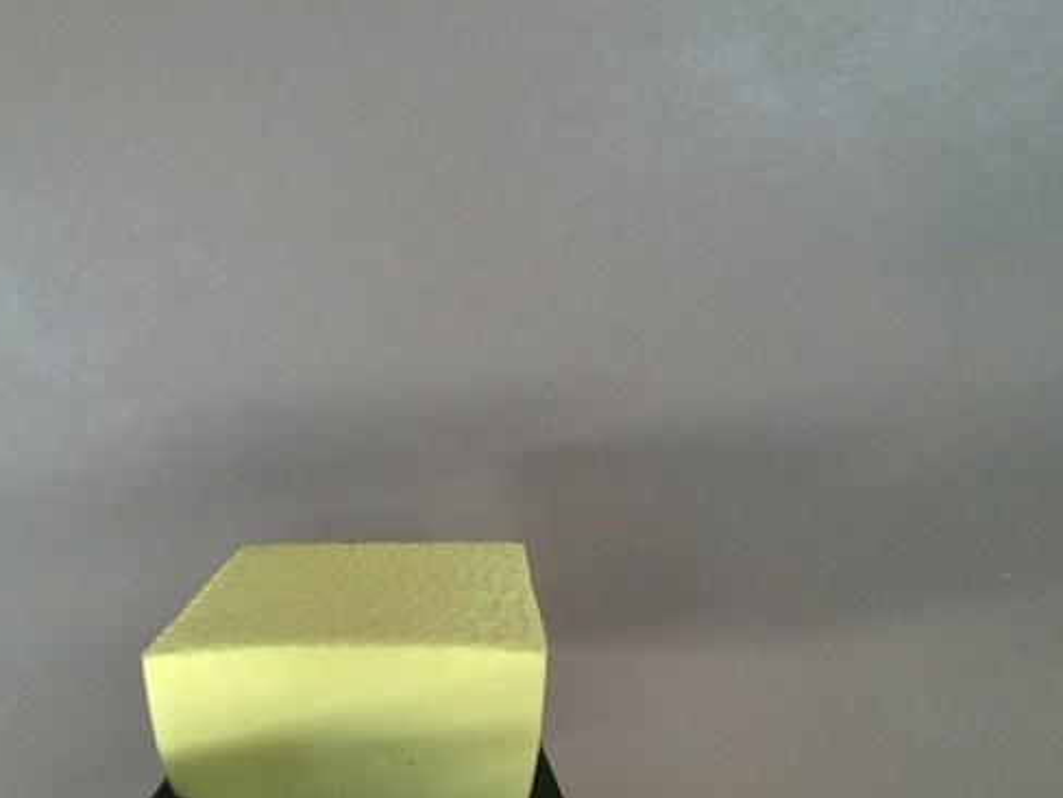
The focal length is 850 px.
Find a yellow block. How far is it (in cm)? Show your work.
Location: (347, 692)
Edge pixels: (164, 758), (534, 758)
Span in the image = 534 - 164 = 370 px
Real span ≈ 5.3 cm
Depth = focal length * real span / span in the image = 850 * 5.3 / 370 = 12.2 cm
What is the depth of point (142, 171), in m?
0.26
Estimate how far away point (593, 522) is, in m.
0.26
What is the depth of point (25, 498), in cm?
29.5
